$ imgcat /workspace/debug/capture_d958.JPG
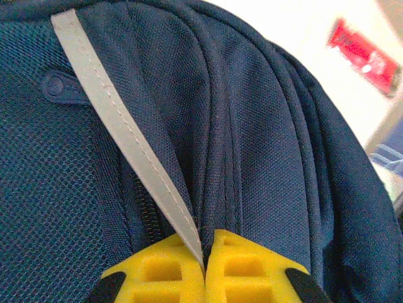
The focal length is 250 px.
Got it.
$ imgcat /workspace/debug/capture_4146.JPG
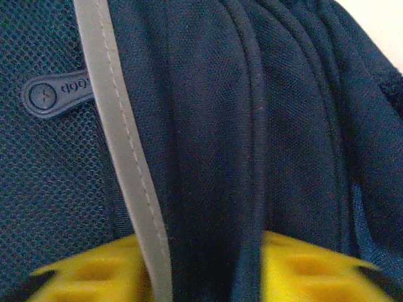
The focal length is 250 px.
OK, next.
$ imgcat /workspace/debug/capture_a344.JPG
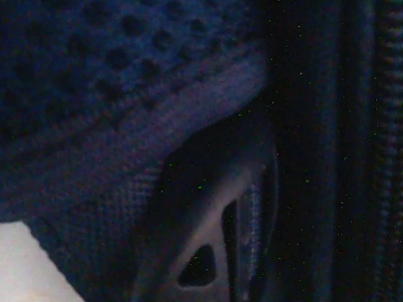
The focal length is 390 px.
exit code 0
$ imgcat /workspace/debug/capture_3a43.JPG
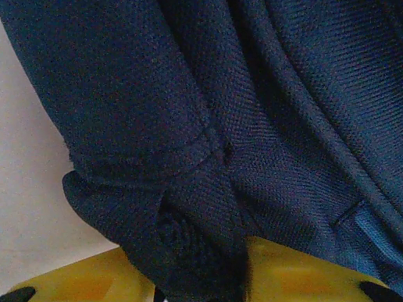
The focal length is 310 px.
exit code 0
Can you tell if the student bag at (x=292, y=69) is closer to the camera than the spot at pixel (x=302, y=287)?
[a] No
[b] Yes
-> [a] No
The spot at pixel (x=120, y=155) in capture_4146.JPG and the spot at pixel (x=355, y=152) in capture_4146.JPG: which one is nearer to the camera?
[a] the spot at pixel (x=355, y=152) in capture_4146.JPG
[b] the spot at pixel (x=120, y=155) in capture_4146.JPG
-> [b] the spot at pixel (x=120, y=155) in capture_4146.JPG
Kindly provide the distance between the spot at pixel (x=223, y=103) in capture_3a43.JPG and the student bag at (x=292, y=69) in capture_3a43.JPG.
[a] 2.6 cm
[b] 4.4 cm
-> [a] 2.6 cm
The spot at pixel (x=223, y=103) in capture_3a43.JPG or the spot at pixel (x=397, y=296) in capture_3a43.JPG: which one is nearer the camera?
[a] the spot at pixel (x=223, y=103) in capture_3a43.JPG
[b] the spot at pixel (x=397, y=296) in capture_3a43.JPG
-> [b] the spot at pixel (x=397, y=296) in capture_3a43.JPG
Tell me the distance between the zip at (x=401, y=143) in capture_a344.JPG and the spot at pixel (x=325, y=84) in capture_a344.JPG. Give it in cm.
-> 1.5 cm.
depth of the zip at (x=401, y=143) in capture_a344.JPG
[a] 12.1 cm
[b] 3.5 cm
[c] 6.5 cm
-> [c] 6.5 cm
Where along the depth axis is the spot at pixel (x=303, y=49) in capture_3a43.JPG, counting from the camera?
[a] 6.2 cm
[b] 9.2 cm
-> [b] 9.2 cm
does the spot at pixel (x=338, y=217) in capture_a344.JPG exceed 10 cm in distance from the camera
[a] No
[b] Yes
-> [a] No
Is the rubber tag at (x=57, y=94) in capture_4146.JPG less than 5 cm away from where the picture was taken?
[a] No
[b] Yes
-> [a] No
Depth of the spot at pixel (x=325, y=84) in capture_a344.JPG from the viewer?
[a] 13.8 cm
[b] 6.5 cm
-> [b] 6.5 cm
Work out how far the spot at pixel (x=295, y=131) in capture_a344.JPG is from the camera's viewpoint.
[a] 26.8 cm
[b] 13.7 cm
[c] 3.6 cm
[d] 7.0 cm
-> [d] 7.0 cm
